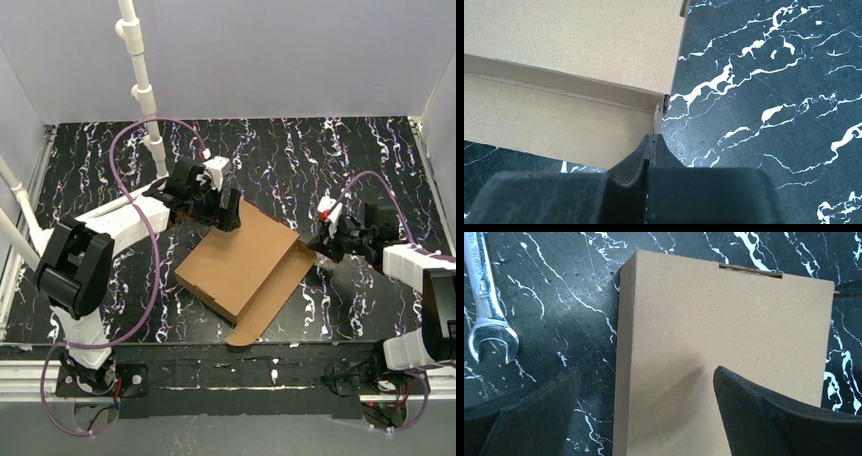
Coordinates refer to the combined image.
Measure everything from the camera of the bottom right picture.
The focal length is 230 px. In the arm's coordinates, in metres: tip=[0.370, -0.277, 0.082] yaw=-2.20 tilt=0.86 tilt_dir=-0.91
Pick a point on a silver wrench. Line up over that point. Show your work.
Silver wrench: at (481, 283)
Where the gripper would land: (646, 369)
Offset right in the image ≈ -0.110 m
Offset up in the image ≈ 0.060 m
Image right, in the arm's axes = (cos(yaw), sin(yaw)) = (cos(-2.20), sin(-2.20)) = (-0.589, -0.808)
Image up, in the arm's axes = (-sin(yaw), cos(yaw)) = (0.808, -0.589)
Move = offset right × image right + offset up × image up = -0.110 × (-0.589, -0.808) + 0.060 × (0.808, -0.589) = (0.113, 0.054) m
New position = tip + move = (0.370, -0.277) + (0.113, 0.054) = (0.483, -0.223) m
Distance to move = √(0.113² + 0.054²) = 0.125 m
Lined up already (within 0.02 m)? 0.125 ≥ 0.02, so no
